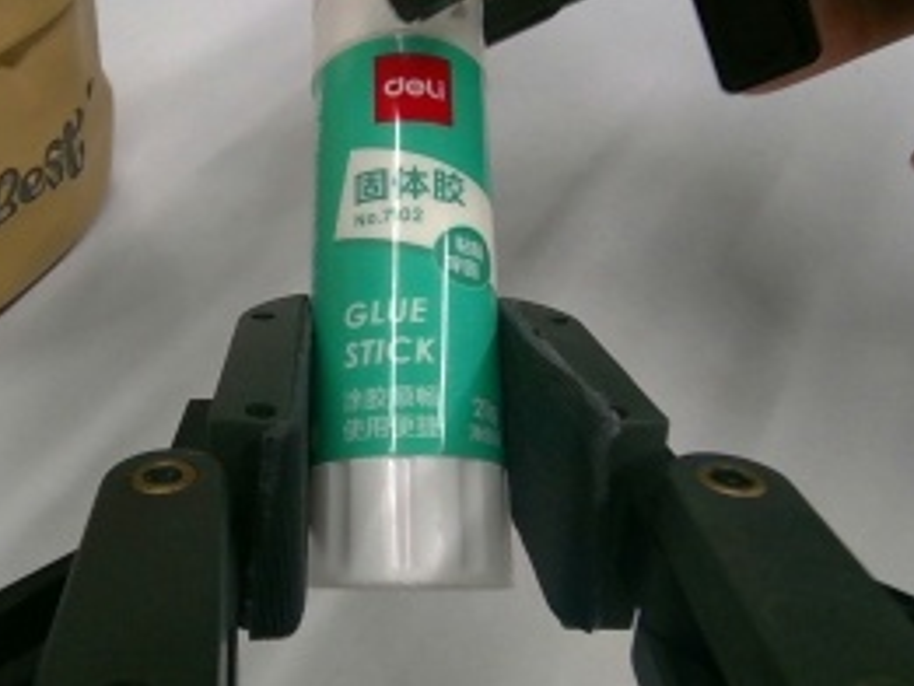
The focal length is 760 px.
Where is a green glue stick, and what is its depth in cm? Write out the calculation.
Location: (407, 509)
Opposite edges: (316, 262), (492, 262)
Size in the image = 492 − 316 = 176 px
Real size ≈ 2.0 cm
Depth = focal length × real size / size in the image = 760 × 2.0 / 176 = 8.6 cm
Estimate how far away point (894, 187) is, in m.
0.254
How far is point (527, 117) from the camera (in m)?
0.232
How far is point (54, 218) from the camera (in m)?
0.151
